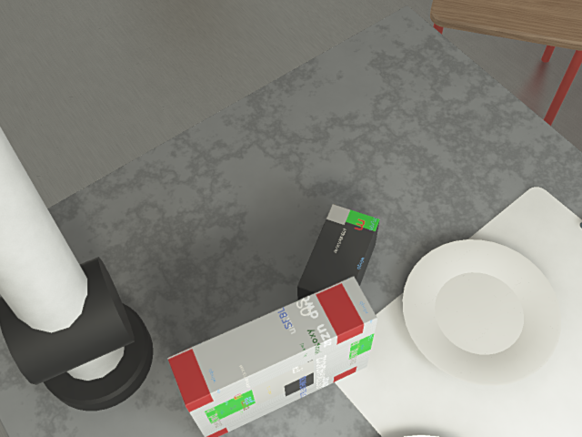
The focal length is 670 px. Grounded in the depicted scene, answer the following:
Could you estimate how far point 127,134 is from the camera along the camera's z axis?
219.0 centimetres

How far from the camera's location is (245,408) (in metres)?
0.728

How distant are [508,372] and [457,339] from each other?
0.231 ft

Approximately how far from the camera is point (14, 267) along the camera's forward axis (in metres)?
0.596

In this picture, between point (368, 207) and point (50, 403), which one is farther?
point (368, 207)

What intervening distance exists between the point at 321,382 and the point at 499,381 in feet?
0.684

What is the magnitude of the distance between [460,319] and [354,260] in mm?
156

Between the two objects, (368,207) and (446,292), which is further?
(368,207)

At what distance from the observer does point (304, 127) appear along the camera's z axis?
39.34 inches

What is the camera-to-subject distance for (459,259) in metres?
0.866

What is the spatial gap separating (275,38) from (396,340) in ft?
5.781

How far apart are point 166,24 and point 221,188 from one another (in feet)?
5.480

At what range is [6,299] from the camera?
2.096ft

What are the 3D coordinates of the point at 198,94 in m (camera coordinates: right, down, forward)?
(-0.311, -0.419, 2.268)

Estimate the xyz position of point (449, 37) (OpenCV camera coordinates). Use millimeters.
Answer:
(563, -641, 2369)

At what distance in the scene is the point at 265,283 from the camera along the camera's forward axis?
87.1 cm

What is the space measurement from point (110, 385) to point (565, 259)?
592mm

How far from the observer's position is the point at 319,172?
0.957m

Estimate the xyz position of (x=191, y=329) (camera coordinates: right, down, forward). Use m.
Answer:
(-0.125, 0.139, 0.842)

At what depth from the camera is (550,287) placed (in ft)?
2.746
